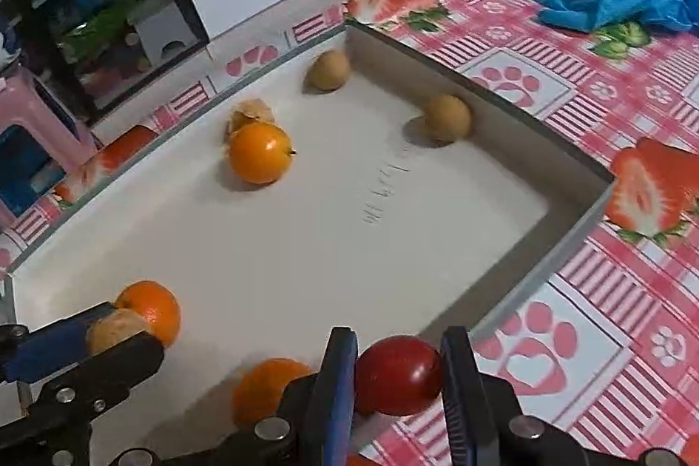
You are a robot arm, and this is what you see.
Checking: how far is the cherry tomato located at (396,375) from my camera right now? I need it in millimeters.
108 mm

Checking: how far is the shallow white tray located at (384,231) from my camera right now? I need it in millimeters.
226 mm

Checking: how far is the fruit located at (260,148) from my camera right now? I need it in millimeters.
234 mm

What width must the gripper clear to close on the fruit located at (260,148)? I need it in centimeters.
3.5 cm

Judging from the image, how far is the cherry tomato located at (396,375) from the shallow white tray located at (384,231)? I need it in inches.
4.9 in

